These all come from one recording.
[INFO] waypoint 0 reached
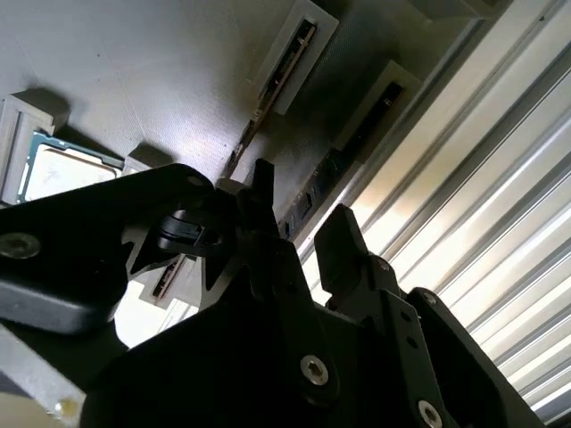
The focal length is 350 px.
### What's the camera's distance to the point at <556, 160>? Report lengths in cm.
Approximately 16.4cm.

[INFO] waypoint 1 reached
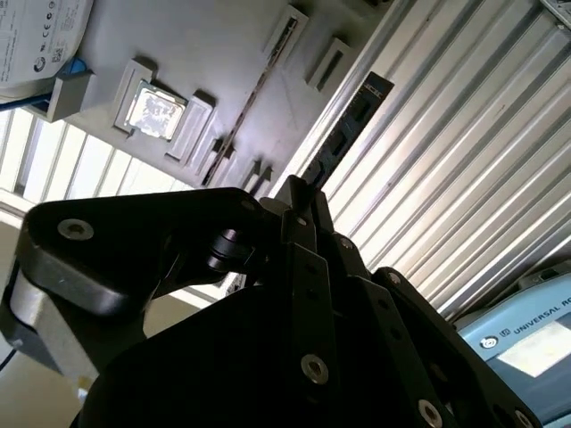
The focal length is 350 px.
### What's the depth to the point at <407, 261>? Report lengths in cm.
Estimated at 34.6cm.

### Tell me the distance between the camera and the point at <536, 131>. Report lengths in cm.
Approximately 28.3cm.

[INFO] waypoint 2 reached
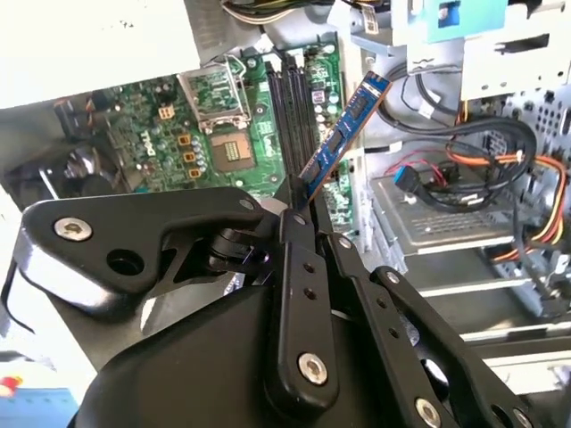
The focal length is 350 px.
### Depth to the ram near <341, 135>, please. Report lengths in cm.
It's roughly 14.7cm from the lens.

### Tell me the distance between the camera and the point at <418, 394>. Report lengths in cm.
Depth: 6.8cm.

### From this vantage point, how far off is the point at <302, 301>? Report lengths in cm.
Maybe 7.9cm.

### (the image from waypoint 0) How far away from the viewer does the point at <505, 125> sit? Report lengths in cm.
Estimated at 15.6cm.

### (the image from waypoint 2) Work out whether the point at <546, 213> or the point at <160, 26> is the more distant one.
That would be the point at <546, 213>.

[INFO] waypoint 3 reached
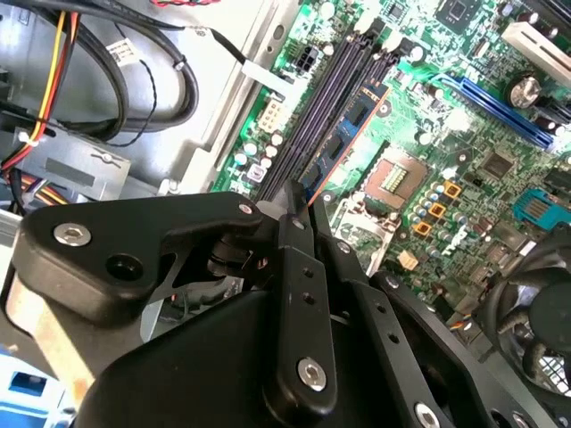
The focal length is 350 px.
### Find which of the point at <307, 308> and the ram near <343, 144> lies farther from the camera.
The ram near <343, 144> is the more distant one.

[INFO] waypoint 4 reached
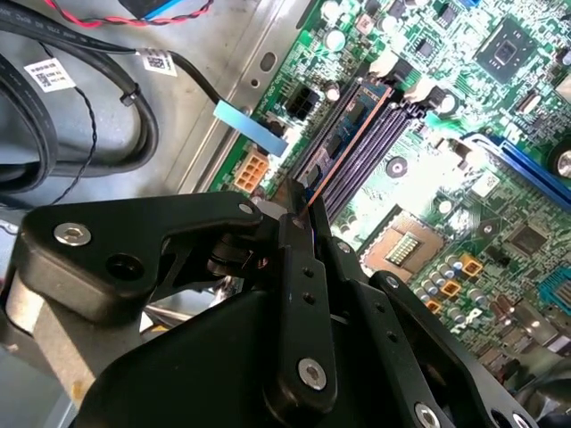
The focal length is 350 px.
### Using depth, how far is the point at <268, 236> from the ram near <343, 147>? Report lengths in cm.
Around 6.7cm.

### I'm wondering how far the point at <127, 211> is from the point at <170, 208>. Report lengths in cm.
1.2cm

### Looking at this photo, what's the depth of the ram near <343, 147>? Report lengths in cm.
I'd estimate 16.1cm.

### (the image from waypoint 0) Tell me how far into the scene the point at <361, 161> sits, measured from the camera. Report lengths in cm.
Its depth is about 13.2cm.

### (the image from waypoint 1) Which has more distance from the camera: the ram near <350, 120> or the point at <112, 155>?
The point at <112, 155>.

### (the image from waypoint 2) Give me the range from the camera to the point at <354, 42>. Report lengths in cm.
Roughly 30.1cm from the viewpoint.

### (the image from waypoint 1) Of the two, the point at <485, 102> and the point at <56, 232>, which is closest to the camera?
Going with the point at <56, 232>.

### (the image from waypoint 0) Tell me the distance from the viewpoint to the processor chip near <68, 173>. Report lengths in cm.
I'd estimate 15.0cm.

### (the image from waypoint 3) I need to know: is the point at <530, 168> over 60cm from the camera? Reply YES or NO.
NO

